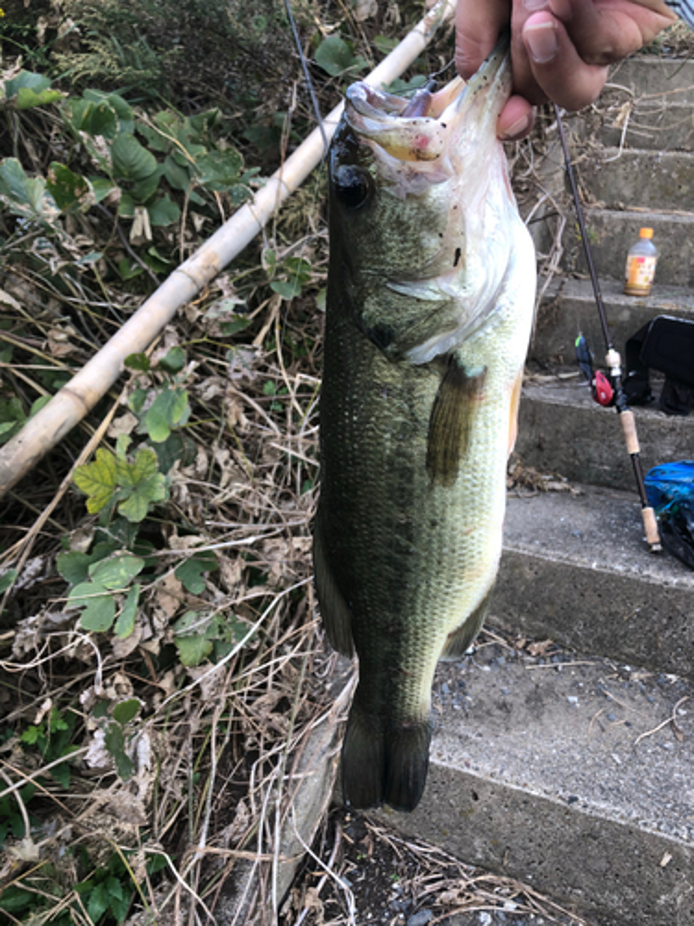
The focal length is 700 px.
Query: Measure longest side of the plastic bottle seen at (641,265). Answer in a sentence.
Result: The real-world length of the plastic bottle seen at (641,265) comes to approximately 0.15 metres.
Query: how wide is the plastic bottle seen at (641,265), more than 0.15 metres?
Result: No.
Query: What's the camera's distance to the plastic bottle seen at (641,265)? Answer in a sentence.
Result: In camera coordinates, the plastic bottle seen at (641,265) has a depth of 1.60 metres.
